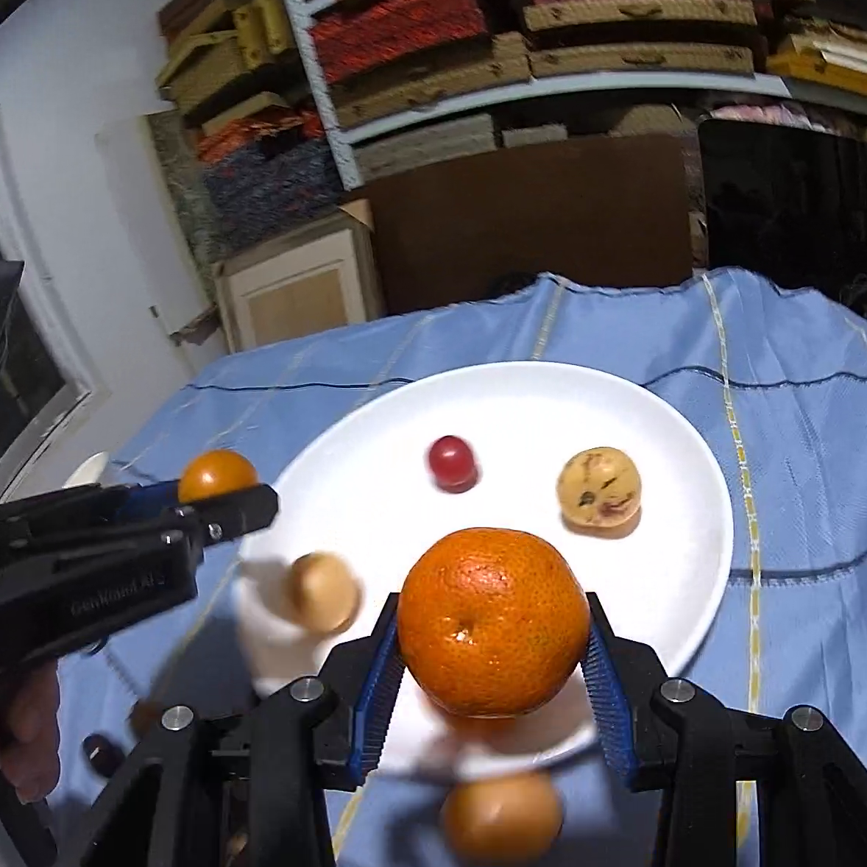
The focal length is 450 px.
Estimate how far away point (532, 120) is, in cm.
86.9
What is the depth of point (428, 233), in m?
1.059
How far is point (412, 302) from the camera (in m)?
1.198
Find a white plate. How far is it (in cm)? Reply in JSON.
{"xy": [358, 494], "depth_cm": 28.4}
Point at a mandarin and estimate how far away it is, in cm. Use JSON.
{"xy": [493, 611], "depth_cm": 9.1}
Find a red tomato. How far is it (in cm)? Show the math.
Pixel: (453, 461)
Edge pixels: (431, 471), (474, 457)
Span in pixels = √((474 − 431)² + (471 − 457)²) = 45 px
Physical span ≈ 2.7 cm
Depth = focal length × physical span ÷ span in pixels = 450 × 2.7 ÷ 45 = 27.0 cm
